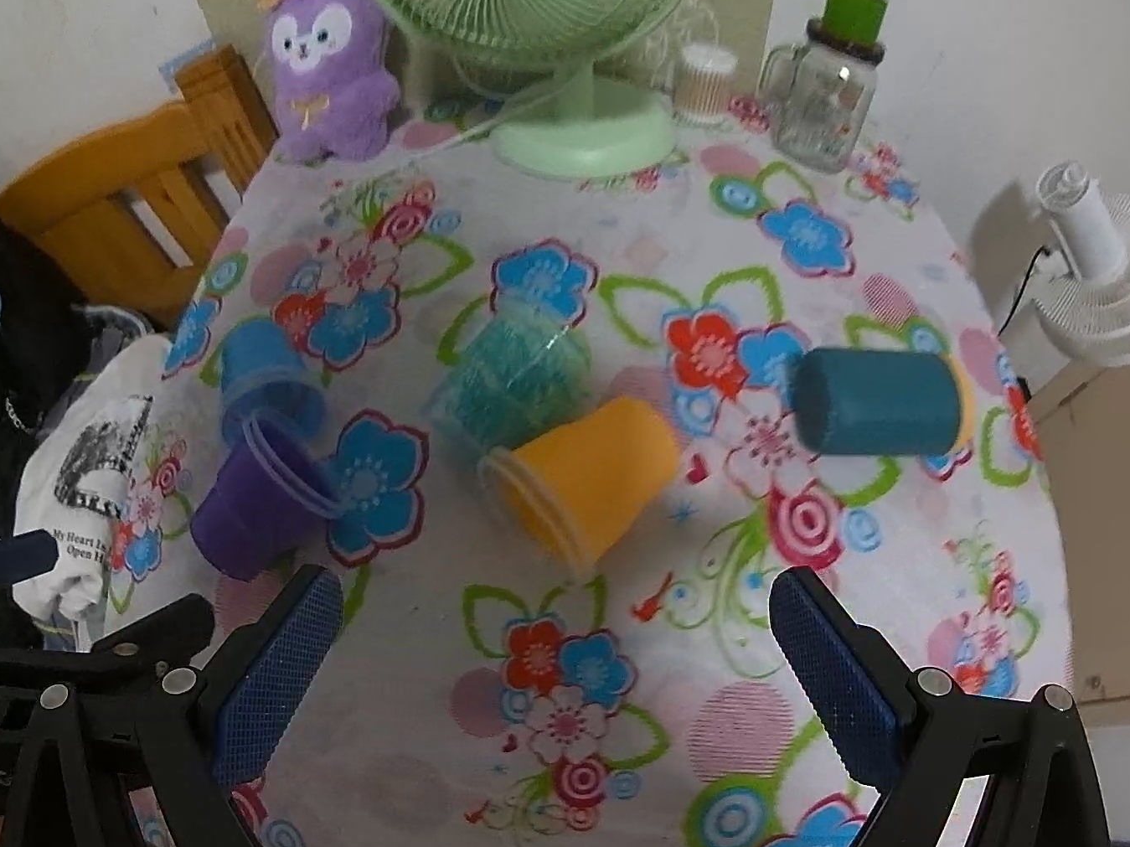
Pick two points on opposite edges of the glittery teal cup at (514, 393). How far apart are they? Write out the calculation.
Actual size: about 8.5 cm
Opposite edges: (466, 463), (564, 322)
Size in the image = sqrt((564 - 466)^2 + (463 - 322)^2) = 172 px
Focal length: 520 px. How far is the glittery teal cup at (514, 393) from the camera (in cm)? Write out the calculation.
Depth = focal length * actual size / size in the image = 520 * 8.5 / 172 = 25.7 cm
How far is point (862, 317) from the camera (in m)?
0.325
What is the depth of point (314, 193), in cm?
42.0
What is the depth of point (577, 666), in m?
0.242
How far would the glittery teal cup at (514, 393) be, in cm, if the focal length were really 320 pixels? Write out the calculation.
Depth = focal length * actual size / size in the image = 320 * 8.5 / 172 = 15.8 cm
